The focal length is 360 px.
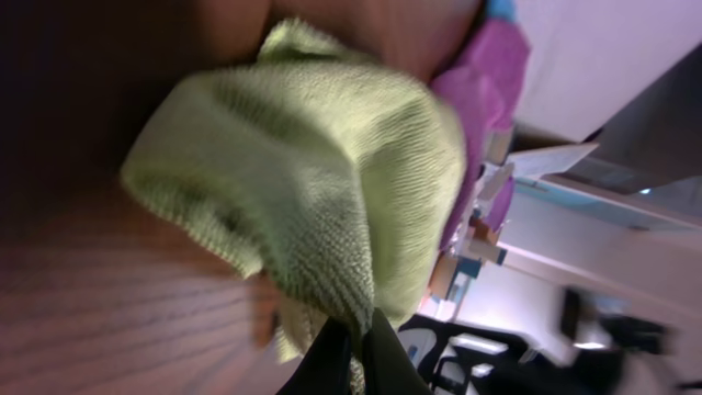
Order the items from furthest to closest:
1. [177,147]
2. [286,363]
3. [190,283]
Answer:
[286,363], [190,283], [177,147]

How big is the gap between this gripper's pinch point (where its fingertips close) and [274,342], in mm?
153

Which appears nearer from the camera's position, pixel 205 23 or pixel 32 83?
pixel 32 83

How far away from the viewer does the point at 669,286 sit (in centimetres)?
260.9

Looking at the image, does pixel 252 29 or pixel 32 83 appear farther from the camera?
pixel 252 29

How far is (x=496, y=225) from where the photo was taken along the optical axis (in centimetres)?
185.0

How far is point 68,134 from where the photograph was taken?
0.077 m

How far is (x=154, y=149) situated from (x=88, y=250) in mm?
32

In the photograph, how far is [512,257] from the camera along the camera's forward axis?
2.929 meters

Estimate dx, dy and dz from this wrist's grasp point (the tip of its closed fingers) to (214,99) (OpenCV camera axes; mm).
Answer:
(-37, -61, 2)

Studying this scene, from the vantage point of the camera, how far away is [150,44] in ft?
0.284

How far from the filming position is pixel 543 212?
9.275ft

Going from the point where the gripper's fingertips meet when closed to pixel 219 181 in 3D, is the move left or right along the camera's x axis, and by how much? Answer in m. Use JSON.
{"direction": "left", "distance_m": 0.032}

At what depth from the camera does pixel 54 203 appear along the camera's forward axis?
0.079m

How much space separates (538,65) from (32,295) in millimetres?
1058

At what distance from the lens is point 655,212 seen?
1898mm

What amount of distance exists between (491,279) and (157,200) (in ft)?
10.567

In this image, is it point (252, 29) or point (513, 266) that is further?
point (513, 266)

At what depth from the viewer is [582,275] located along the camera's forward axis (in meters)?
2.777

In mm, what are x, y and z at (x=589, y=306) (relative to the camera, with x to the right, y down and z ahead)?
(172, 79, 258)

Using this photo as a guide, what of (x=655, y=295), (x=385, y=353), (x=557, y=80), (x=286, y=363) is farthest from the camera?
(x=655, y=295)

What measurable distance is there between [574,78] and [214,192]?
107.9 cm

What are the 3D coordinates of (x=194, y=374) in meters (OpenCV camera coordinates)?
(-0.070, 0.077, 0.155)

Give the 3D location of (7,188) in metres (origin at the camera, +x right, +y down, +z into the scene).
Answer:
(-0.069, -0.002, 0.070)

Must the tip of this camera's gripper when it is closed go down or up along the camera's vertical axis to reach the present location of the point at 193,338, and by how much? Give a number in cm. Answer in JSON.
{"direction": "down", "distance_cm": 2.4}

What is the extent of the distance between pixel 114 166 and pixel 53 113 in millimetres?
19
